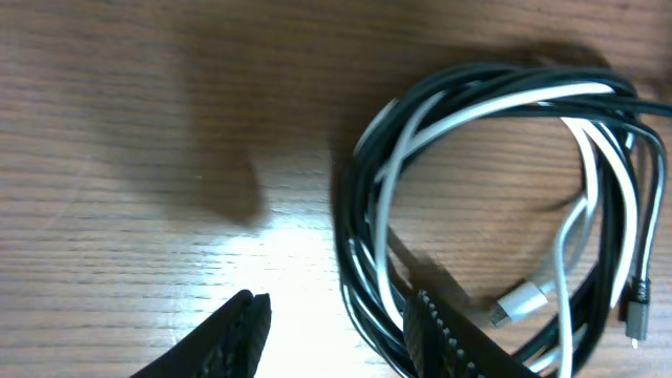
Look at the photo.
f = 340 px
how about point (238, 50), is it farther than 24 centimetres from the camera
Reply YES or NO.
NO

Depth reading at point (119, 22)? Round it. Don't use digits.
nine centimetres

depth from camera for point (201, 20)
Round it. Don't use digits.
ten centimetres

Distance of point (483, 65) from camera < 6 centimetres? Reply YES or NO.
NO

